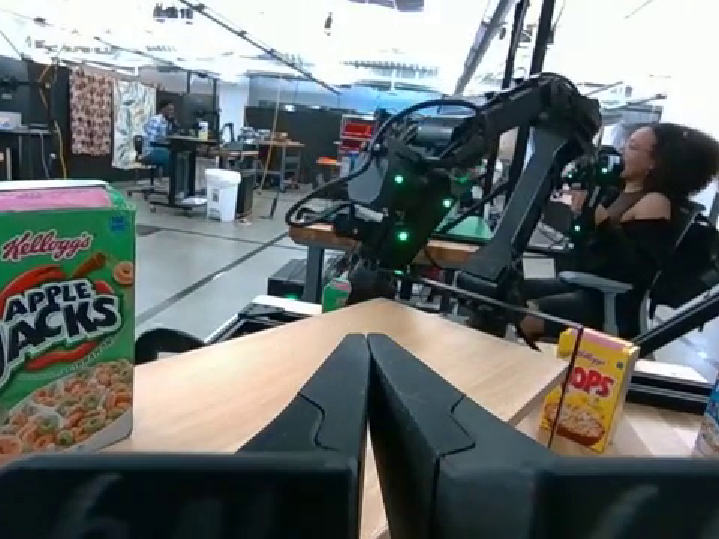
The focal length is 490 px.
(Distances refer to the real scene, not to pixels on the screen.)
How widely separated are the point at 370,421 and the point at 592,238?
6.130 ft

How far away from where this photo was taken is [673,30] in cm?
410.2

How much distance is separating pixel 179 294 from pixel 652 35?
4313mm

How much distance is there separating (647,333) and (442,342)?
0.410 m

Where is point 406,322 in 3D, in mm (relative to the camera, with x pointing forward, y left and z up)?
(463, -44, -50)

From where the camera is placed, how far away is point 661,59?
418.9 cm

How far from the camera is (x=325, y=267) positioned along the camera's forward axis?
1995mm

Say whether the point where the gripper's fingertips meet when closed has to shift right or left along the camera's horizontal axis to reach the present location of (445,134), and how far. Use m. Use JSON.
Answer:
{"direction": "right", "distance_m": 0.091}

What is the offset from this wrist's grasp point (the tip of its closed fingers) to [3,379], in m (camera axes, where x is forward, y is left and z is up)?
(0.073, 0.145, -0.024)

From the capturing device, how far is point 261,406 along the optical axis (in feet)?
0.943

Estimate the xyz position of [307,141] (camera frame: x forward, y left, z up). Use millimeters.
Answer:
(5394, 583, 1424)

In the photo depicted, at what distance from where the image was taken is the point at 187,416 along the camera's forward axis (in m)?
0.265

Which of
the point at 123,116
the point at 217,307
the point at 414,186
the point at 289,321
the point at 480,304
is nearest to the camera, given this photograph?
the point at 414,186

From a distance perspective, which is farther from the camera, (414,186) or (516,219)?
(516,219)

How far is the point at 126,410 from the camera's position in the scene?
0.772 feet

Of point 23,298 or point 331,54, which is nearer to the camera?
point 23,298

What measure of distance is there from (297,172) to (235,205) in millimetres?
820

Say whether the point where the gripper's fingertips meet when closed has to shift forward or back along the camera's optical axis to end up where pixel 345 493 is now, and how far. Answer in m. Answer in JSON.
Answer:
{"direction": "back", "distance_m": 0.074}

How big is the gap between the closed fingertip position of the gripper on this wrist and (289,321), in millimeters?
675

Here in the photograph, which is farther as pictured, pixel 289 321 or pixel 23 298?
pixel 289 321

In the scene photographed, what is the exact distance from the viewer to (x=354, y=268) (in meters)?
0.558

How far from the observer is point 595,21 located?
168.92 inches

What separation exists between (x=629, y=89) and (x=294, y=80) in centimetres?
316.7

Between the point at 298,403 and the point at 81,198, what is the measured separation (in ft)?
0.563

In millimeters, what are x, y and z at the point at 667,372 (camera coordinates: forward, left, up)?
(787, -481, -161)

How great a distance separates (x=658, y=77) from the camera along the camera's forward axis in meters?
4.250

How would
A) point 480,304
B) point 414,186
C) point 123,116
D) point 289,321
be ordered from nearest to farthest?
1. point 414,186
2. point 480,304
3. point 289,321
4. point 123,116
